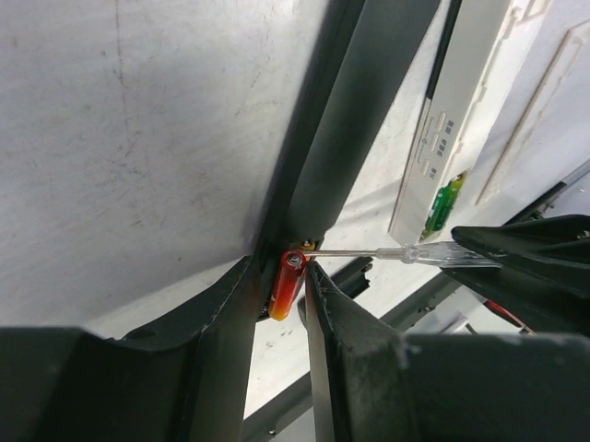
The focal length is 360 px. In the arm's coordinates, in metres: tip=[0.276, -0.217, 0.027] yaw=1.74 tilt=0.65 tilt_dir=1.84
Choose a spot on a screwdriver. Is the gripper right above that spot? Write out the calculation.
Screwdriver: pixel (445, 253)
Going straight down, the gripper lands at: (280, 266)
Offset right in the image ≈ 0.084 m
Offset up in the image ≈ -0.026 m (measured parallel to the ground, though from here the point appears above the landing spot)
Image right, in the arm's axes = (cos(yaw), sin(yaw)) = (cos(1.74), sin(1.74)) = (-0.168, 0.986)
Image up, in the arm's axes = (-sin(yaw), cos(yaw)) = (-0.986, -0.168)
Move = offset right * image right + offset up * image up = 0.084 * (-0.168, 0.986) + (-0.026) * (-0.986, -0.168) = (0.012, 0.087) m
Target = tip + move = (0.276, -0.217) + (0.012, 0.087) = (0.288, -0.130) m
Length of the move = sqrt(0.012^2 + 0.087^2) = 0.088 m
Lined up (within 0.02 m)? 0.088 >= 0.02, so no
